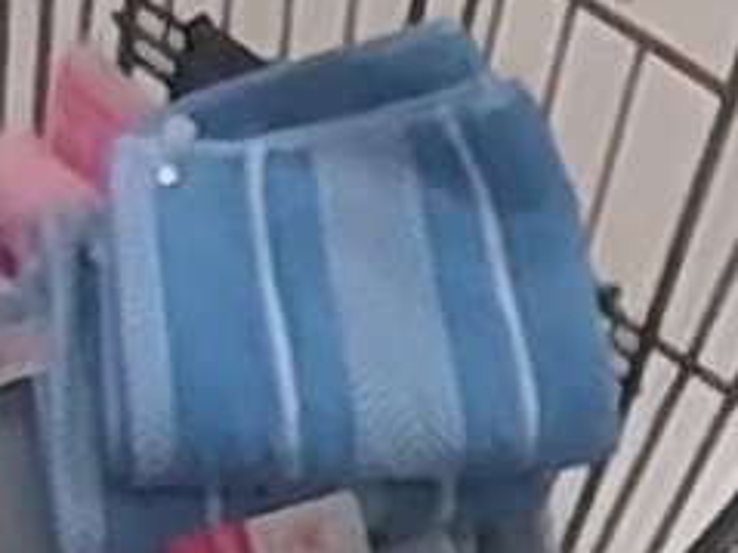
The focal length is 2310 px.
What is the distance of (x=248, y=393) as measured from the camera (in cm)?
81.1

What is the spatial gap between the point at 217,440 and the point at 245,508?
0.034 metres

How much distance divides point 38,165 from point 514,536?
0.307 m

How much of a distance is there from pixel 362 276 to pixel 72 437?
0.400 ft

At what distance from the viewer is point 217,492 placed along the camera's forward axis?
0.824 meters

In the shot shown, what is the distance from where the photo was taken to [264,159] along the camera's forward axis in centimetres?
87.7

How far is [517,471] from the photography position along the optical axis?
822 millimetres

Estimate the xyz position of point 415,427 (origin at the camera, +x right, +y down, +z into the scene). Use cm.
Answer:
(1.6, 5.4, 81.7)

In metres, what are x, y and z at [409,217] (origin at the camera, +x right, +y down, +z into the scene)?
(0.015, -0.022, 0.857)

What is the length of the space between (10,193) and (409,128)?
26.3cm

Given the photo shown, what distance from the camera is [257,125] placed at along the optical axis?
0.900 metres

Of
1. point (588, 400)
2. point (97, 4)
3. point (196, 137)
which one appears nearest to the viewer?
point (588, 400)

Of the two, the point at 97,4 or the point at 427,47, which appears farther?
the point at 97,4

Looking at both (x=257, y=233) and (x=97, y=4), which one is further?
(x=97, y=4)

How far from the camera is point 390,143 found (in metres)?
0.859

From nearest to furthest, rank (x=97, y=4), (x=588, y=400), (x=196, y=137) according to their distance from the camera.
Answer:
(x=588, y=400), (x=196, y=137), (x=97, y=4)

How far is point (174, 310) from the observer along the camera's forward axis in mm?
842

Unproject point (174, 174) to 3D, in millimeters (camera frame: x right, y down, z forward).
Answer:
(-74, -39, 886)

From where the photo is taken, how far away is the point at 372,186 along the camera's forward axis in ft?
2.835

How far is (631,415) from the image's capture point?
37.13 inches

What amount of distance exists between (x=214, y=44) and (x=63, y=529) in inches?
9.53

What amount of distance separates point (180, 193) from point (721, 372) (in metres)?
0.222

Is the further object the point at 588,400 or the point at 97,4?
the point at 97,4
